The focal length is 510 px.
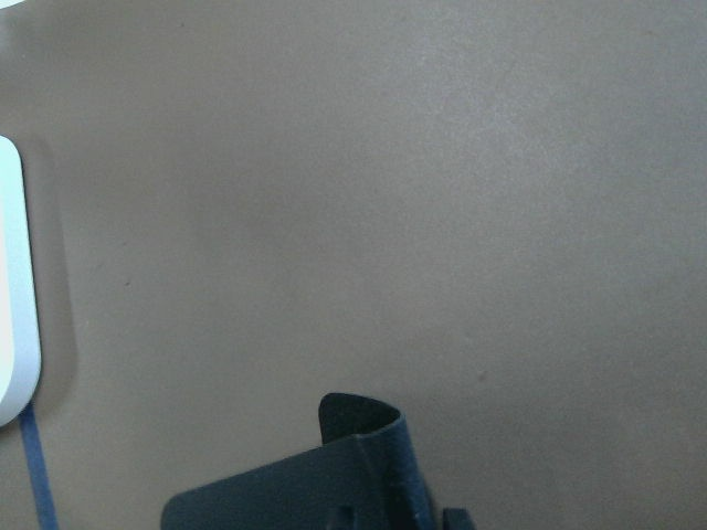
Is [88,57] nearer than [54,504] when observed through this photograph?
No

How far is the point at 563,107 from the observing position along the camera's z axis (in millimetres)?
204

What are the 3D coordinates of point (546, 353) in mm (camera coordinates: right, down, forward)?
(70, 33, 185)

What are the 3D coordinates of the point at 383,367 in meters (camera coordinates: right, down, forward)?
(0.012, 0.042, 0.206)

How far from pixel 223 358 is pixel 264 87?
132 mm

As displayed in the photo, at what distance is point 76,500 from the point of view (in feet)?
0.77

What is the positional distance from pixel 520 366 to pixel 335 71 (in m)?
0.15

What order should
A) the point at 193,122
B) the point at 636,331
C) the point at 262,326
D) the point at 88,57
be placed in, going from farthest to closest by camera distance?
1. the point at 88,57
2. the point at 193,122
3. the point at 262,326
4. the point at 636,331

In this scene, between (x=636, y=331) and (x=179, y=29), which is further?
(x=179, y=29)

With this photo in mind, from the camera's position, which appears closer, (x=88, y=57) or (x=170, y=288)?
(x=170, y=288)

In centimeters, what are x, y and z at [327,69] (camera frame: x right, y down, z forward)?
(-1.2, -9.2, 24.2)

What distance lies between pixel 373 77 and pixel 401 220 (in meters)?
0.07

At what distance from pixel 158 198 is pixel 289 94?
0.08 metres

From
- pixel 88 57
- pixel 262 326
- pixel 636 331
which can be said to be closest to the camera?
pixel 636 331

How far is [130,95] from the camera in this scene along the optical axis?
10.81 inches

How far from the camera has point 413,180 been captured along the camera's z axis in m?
0.22

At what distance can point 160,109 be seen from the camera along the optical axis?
0.873ft

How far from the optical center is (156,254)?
9.92 inches

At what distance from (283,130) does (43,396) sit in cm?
17.8

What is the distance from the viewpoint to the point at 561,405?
0.18 m

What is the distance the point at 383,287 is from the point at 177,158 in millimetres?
127

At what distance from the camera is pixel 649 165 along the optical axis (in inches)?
7.44

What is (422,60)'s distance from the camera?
23.1 centimetres
